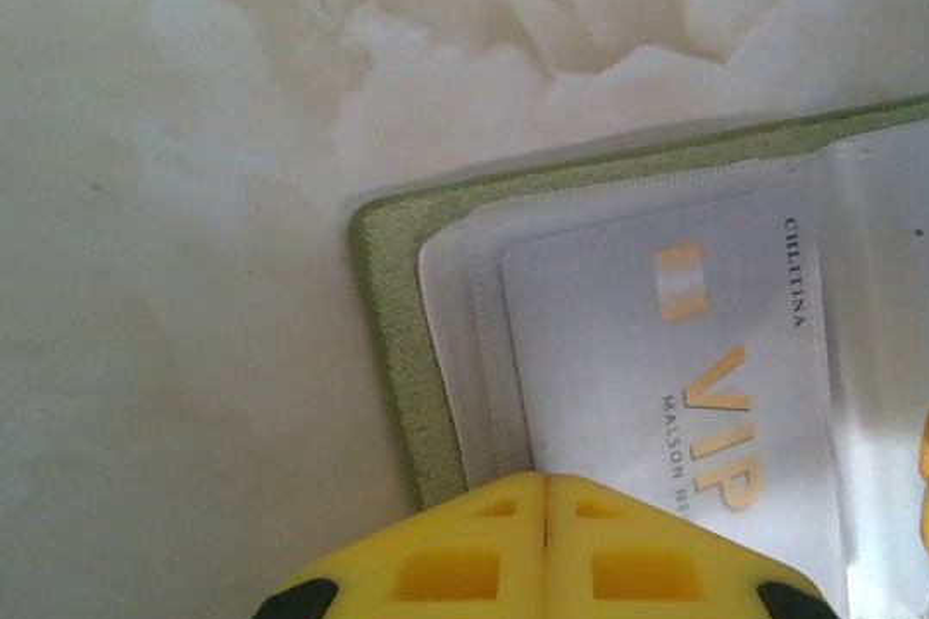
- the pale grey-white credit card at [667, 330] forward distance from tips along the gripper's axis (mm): 17
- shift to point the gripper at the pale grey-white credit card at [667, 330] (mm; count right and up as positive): (18, 19)
